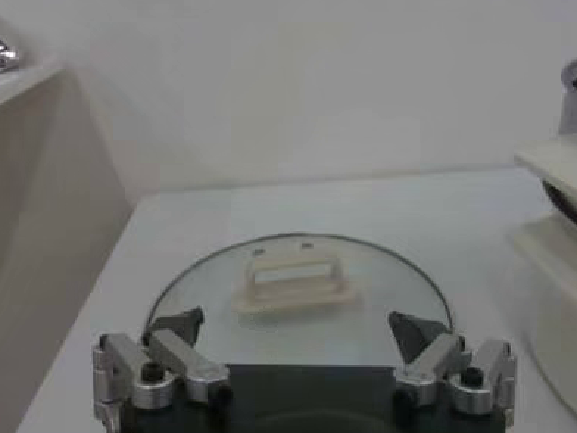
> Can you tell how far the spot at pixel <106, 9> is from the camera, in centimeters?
59.6
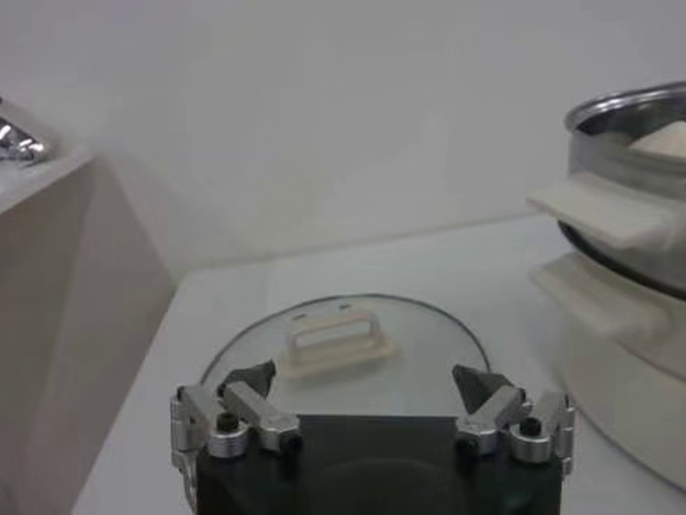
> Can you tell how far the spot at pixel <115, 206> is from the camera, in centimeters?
65.9
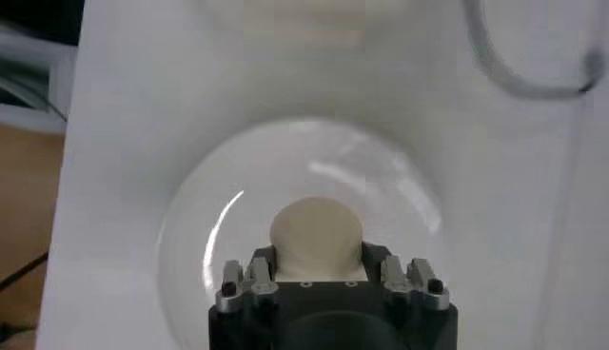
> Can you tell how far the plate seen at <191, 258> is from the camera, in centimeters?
33.0
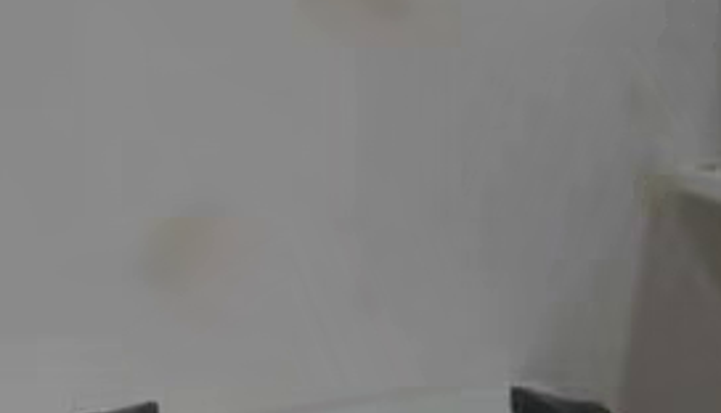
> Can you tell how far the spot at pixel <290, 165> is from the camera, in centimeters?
63.9
